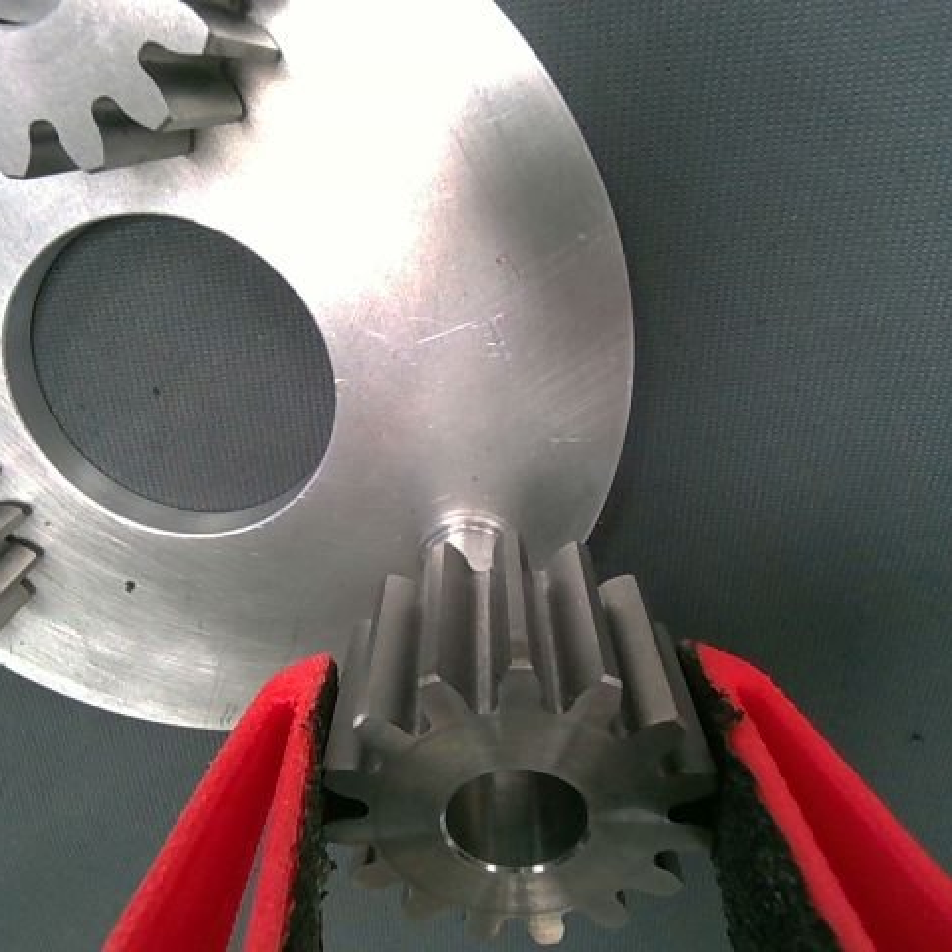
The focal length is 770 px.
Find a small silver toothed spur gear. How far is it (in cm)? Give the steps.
Location: (498, 762)
Edges: (339, 693), (712, 768)
Apparent span = sqrt((712 - 339)^2 + (768 - 693)^2) = 380 px
Real span: about 4.0 cm
Distance from the camera = focal length * real span / apparent span = 770 * 4.0 / 380 = 8.1 cm
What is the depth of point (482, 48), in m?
0.09
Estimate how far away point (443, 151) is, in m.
0.10
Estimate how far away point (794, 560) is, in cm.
12.9
